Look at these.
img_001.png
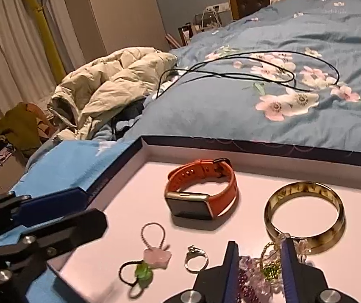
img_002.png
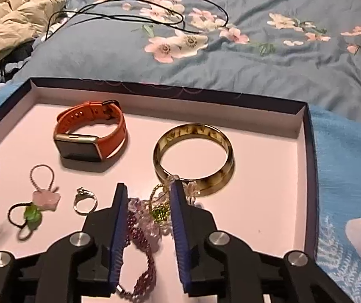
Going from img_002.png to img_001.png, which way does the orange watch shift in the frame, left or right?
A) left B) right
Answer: B) right
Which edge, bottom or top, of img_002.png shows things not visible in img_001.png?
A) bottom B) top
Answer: A) bottom
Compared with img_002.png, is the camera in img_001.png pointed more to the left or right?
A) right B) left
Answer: B) left
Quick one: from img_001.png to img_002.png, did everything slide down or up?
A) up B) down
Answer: A) up
